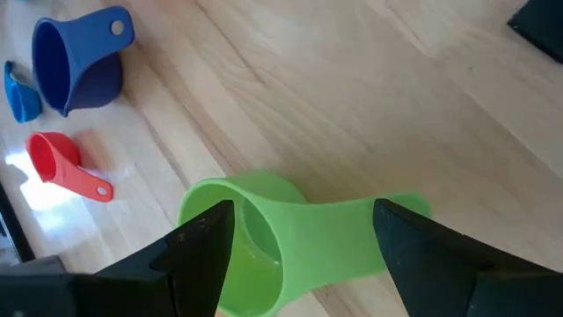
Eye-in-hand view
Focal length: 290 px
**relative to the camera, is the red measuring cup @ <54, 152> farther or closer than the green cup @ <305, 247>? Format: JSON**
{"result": "farther"}

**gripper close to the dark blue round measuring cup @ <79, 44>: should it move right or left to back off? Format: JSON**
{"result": "right"}

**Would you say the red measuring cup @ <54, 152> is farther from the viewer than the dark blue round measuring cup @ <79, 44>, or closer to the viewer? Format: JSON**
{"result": "farther"}

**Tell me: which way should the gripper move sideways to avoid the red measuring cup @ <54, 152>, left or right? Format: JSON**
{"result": "right"}

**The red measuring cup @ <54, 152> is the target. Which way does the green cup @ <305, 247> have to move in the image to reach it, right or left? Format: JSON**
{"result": "left"}

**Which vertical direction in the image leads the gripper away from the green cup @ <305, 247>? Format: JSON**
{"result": "up"}

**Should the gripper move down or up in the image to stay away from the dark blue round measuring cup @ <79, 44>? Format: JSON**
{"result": "down"}

